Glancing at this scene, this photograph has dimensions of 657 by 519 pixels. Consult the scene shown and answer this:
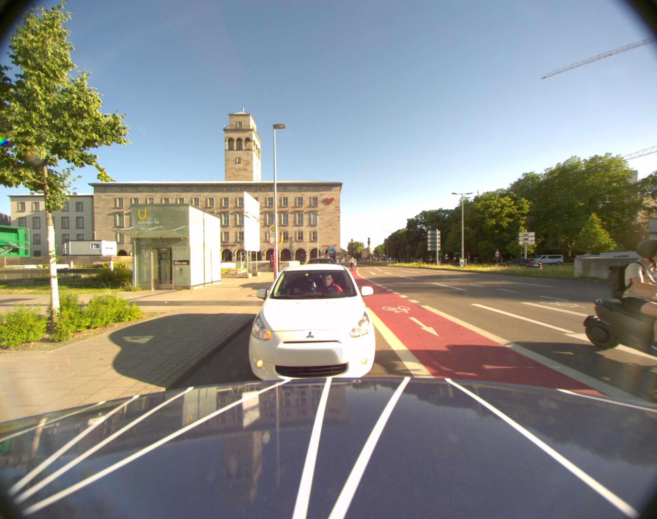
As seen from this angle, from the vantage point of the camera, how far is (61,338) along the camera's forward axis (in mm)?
4245

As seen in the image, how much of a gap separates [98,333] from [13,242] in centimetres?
6899

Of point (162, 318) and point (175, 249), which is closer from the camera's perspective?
point (162, 318)

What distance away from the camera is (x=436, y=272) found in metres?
22.7

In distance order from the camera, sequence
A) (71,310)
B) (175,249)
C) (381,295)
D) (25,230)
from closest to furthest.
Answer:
(71,310) → (381,295) → (175,249) → (25,230)

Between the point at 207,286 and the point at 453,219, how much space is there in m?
73.1

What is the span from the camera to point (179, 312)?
710 cm

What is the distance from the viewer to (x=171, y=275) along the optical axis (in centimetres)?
1129

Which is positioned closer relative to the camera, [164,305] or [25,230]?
[164,305]

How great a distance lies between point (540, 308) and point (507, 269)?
1368 centimetres

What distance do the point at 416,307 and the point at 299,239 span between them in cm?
4970

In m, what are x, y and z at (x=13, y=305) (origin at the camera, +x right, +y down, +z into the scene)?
(-10.99, 1.50, 8.02)

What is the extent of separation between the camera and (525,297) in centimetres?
877

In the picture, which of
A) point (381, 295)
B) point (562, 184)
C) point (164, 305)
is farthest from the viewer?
point (562, 184)

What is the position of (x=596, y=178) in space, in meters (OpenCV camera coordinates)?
(60.45, -18.93, 52.31)

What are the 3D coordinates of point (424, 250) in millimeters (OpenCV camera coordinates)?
(29706, -3732, 72691)

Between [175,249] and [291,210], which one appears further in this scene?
[291,210]

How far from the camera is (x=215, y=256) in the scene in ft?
45.7

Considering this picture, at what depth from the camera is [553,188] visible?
186 feet

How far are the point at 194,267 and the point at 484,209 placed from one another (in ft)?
228

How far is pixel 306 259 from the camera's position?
195 ft

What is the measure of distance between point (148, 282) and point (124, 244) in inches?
2351

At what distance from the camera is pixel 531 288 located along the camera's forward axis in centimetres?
1098
